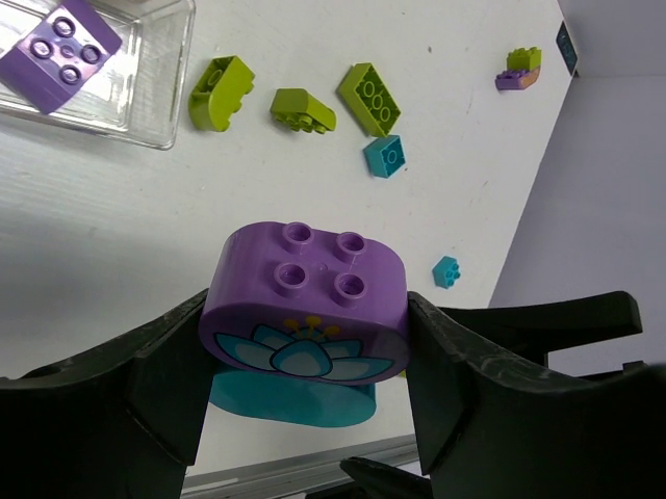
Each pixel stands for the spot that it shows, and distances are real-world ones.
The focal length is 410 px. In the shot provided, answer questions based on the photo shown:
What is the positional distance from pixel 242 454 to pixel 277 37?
1.273ft

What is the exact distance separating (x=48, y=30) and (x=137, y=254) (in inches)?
5.57

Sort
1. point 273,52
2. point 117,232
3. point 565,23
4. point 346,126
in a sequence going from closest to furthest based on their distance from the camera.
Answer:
point 117,232 → point 273,52 → point 346,126 → point 565,23

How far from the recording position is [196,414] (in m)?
0.12

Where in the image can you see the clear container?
(157, 94)

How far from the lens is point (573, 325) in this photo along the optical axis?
0.644 feet

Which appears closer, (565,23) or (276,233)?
(276,233)

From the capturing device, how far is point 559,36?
0.63 metres

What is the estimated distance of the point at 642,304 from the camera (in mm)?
623

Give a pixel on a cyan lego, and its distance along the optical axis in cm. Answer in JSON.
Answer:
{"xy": [292, 399], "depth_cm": 14.5}

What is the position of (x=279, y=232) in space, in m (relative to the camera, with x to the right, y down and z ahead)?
(-0.013, -0.006, 0.119)

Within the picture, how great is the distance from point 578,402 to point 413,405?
0.281ft

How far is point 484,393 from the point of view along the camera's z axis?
2.72 inches

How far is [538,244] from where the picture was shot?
2.433 ft

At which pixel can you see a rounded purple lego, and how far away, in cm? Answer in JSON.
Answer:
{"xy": [303, 282], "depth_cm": 10.5}

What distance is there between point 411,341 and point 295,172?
0.26m

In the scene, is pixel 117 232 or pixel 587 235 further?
pixel 587 235

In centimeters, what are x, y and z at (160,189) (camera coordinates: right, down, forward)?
(-11.6, -4.5, 28.8)

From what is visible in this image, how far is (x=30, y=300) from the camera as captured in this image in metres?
0.25

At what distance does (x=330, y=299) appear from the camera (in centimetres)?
10.9
